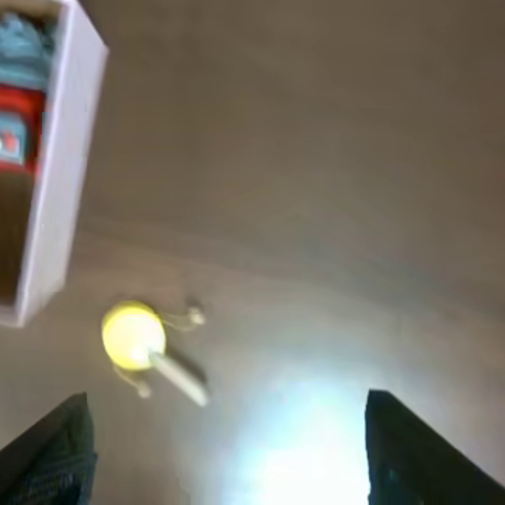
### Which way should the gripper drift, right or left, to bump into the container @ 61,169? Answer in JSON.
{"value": "left"}

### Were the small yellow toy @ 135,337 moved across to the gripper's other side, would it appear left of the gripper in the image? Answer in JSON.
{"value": "no"}

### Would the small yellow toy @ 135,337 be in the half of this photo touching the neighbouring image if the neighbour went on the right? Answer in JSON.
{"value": "no"}

